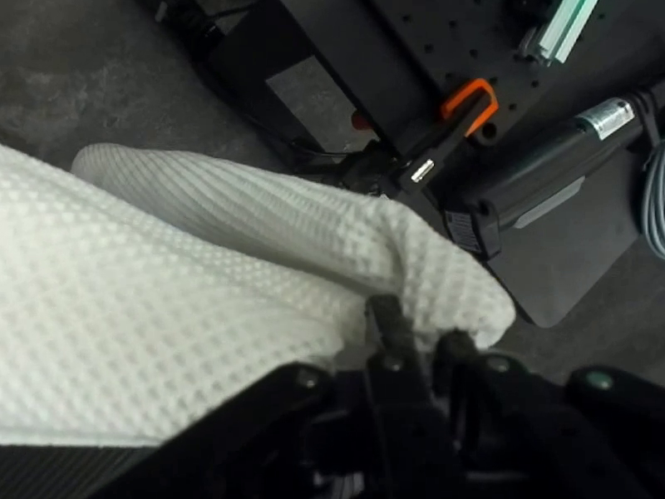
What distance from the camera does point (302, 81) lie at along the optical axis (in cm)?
116.7

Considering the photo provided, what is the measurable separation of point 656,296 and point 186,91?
1.221 m

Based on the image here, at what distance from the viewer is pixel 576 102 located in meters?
0.487

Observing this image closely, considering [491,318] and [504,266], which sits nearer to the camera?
[491,318]

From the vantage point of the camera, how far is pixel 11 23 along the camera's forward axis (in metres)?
0.995

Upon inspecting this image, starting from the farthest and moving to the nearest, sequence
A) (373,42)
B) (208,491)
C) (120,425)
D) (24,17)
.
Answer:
1. (24,17)
2. (373,42)
3. (120,425)
4. (208,491)

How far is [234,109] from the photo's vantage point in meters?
1.110

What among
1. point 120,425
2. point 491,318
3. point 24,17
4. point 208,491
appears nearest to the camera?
point 208,491

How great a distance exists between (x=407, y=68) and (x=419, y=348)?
326 millimetres

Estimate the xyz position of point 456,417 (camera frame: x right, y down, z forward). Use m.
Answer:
(0.026, 0.036, 0.131)

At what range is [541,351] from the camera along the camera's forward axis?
145.7 cm

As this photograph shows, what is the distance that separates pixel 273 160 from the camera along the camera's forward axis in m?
1.176

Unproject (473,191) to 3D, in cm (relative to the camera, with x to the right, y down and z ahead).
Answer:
(9.7, -4.0, 43.1)

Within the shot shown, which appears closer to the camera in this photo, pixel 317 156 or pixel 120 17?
pixel 120 17

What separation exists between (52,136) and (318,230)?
3.321 feet

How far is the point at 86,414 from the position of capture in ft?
0.439

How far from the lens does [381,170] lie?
0.460m

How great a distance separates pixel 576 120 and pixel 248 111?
29.10 inches

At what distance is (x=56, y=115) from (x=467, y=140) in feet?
2.757

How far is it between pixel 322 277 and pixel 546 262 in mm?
369

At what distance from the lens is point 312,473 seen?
0.400 ft

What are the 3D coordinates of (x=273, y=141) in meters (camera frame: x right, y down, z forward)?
(-0.113, -0.203, 1.150)

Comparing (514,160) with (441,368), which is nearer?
(441,368)
